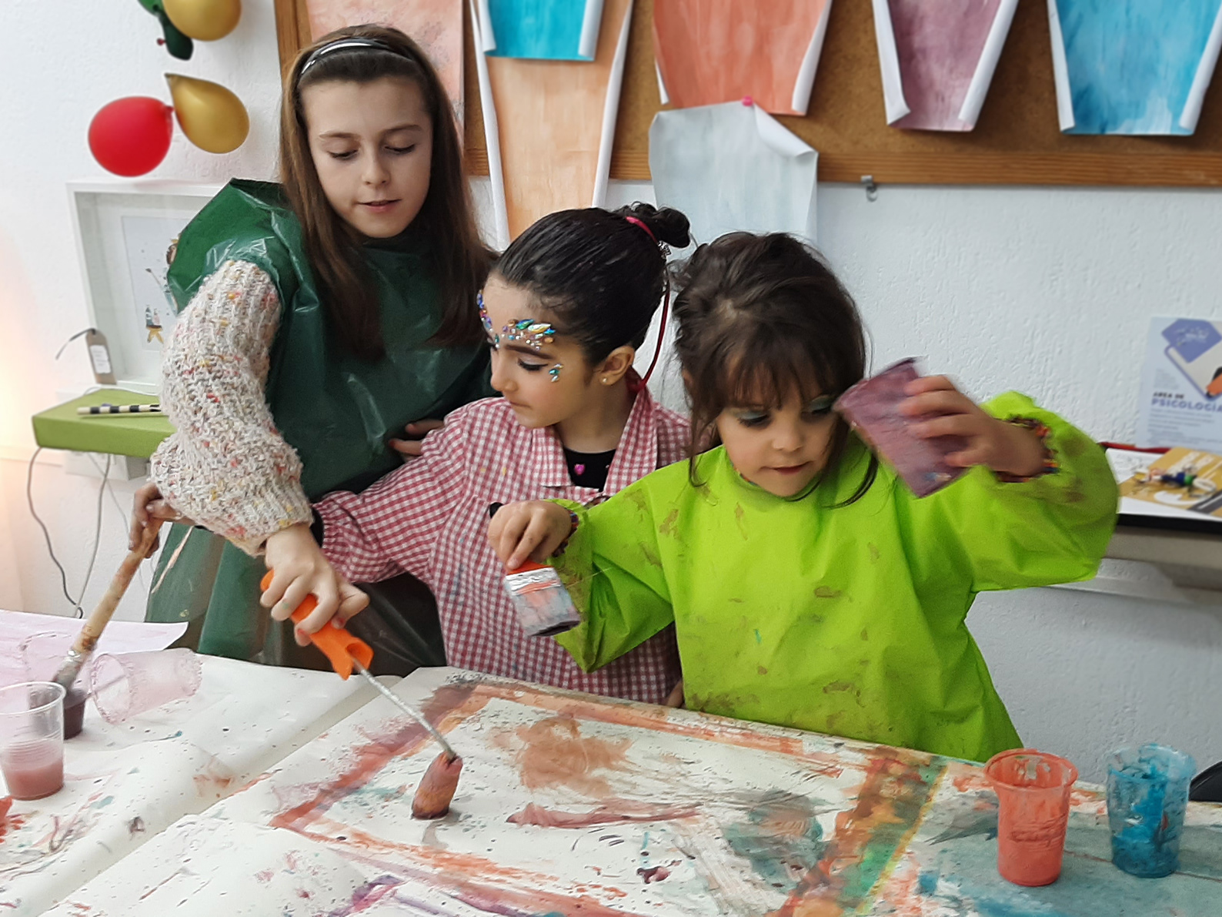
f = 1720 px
The wooden-handled brush seen at [103, 611] appears at a camera distance of 1.5 m.
The paint-smeared paper seen at [732, 170] measures 0.2 m across.
The estimated length of the blue paint-filled cup seen at [1148, 808] is 0.1 m.
Taking its longest dimension, the plastic cup of paint seen at [1031, 814] measures about 0.1 m.
